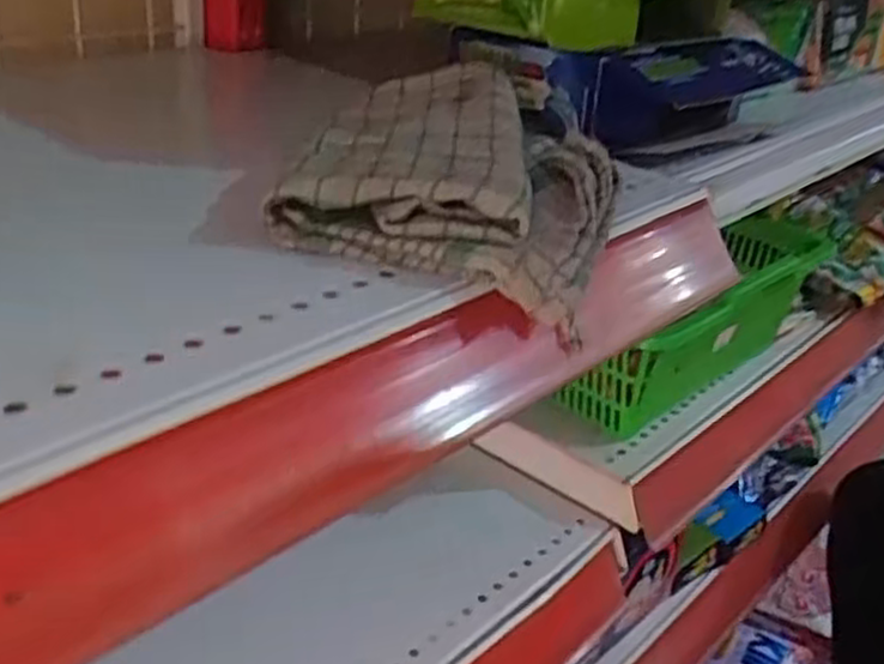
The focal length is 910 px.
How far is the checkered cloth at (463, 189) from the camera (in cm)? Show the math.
Edges: (318, 133), (608, 238)
Real size ≈ 11.8 cm
Size in pixels = sqrt((608 - 318)^2 + (238 - 133)^2) = 308 px
Depth = focal length * real size / size in pixels = 910 * 11.8 / 308 = 34.9 cm
